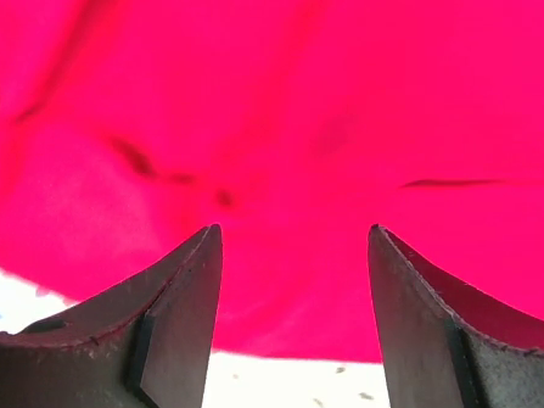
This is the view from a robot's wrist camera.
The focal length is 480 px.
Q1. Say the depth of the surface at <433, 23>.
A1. Approximately 17.7 centimetres.

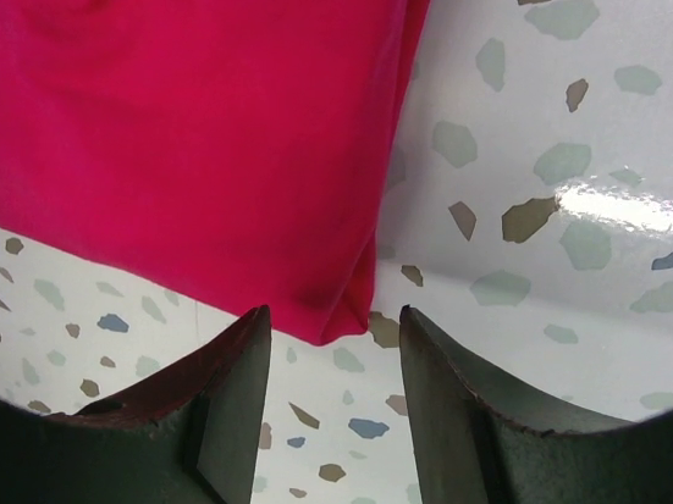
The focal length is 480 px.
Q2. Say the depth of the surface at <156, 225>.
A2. Approximately 16.9 centimetres.

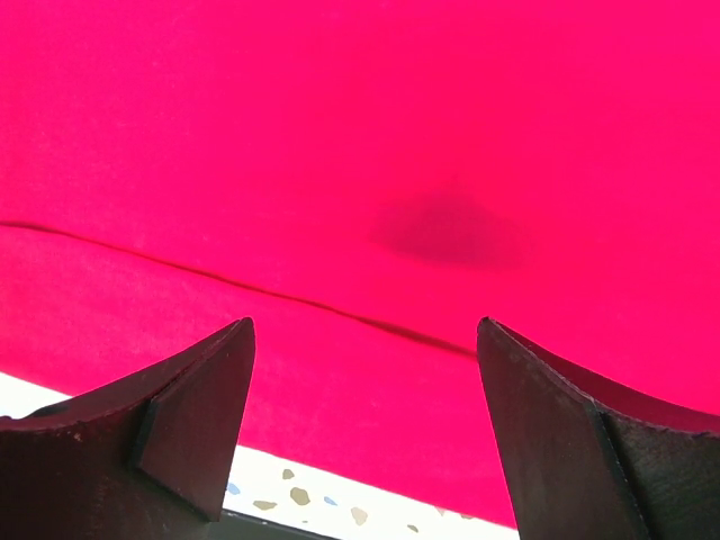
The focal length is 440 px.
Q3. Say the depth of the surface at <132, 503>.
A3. Approximately 7.3 centimetres.

